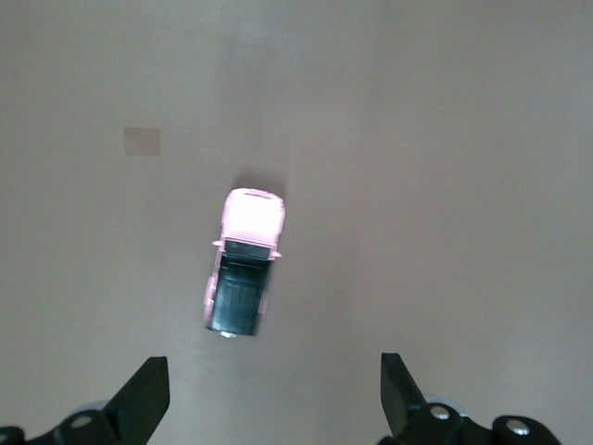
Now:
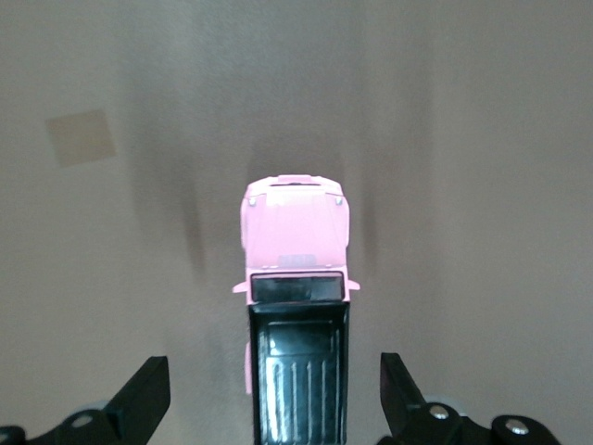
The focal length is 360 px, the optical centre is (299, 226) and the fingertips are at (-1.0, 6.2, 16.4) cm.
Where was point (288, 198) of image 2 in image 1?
[253, 203]
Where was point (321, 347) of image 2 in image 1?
[252, 280]
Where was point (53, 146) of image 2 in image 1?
[124, 142]
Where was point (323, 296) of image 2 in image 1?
[259, 255]
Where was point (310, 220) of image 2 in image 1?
[262, 216]
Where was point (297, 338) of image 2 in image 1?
[242, 273]
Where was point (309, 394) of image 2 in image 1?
[241, 304]
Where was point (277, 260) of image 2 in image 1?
[240, 233]
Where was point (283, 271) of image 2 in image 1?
[242, 239]
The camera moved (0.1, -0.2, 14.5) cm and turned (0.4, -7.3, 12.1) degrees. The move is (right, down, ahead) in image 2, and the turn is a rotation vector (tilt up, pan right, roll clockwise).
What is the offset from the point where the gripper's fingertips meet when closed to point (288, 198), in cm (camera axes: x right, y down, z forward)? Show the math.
Match in image 1: (253, 203)
Lens distortion: small, but the parallax is too slight for a reliable depth
Depth by eye ≈ 15.9 cm
Right of the camera = (x − centre x) × depth / focal length = (288 − 299) × 15.9 / 360 = -0.5 cm
Down from the camera = (y − centre y) × depth / focal length = (198 − 226) × 15.9 / 360 = -1.2 cm
Offset = (right, down, depth) − fingertips = (-0.5, -1.2, 15.9) − (-1.0, 6.2, 16.4) = (0.5, -7.4, -0.5) cm
Is that point where the fingertips would close? no
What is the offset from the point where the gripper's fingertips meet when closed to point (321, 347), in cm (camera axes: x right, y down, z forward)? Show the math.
Match in image 1: (252, 280)
Lens distortion: small
Corrected for the turn = (252, 280) rotated by (-0.4, 7.3, -12.1) degrees = (310, 286)
Disparity in y = 286 − 347 = -61 px
Pixels from centre = 286 − 226 = 60 px
Depth = (focal length × move down − pixels from centre × move ahead) / disparity = (360 × (-0.2) − 60 × 14.5) / (-61) = (-72 − 870) / (-61) = -942 / (-61) = 15.4 cm
Right of the camera = (x − centre x) × depth / focal length = (321 − 299) × 15.4 / 360 = 0.9 cm
Down from the camera = (y − centre y) × depth / focal length = (347 − 226) × 15.4 / 360 = 5.2 cm
Offset = (right, down, depth) − fingertips = (0.9, 5.2, 15.4) − (-1.0, 6.2, 16.4) = (1.9, -1.0, -1.0) cm
Is that point where the fingertips would close? maybe
